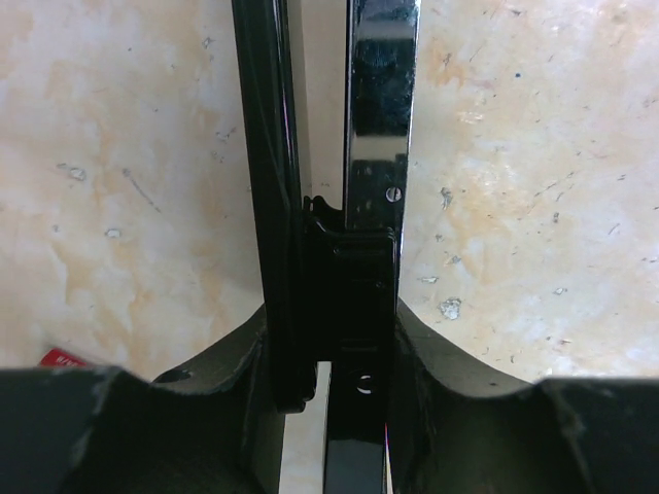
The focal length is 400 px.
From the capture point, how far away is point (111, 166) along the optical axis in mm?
140

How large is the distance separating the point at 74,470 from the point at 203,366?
47 millimetres

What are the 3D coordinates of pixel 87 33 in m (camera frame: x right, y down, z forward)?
(-0.077, -0.067, 0.124)

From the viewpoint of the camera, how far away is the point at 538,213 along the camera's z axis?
0.134 meters

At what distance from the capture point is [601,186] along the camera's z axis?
0.129 m

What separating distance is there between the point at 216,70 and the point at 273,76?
0.063 meters

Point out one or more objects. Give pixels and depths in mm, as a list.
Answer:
- slim black metal stapler (379, 124): 86 mm

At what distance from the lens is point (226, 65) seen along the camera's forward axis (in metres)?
0.124

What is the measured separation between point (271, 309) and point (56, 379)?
0.058 metres

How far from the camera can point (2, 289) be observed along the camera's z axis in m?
0.165

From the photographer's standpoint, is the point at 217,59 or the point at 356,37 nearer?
the point at 356,37

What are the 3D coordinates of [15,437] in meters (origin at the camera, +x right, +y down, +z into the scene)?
(-0.025, 0.015, 0.032)

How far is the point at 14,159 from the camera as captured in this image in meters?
0.142

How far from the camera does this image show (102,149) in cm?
13.8

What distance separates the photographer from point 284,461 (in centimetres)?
19.0

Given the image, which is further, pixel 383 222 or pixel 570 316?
pixel 570 316

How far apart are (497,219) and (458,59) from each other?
0.174 ft

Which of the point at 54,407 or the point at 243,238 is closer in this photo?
the point at 54,407
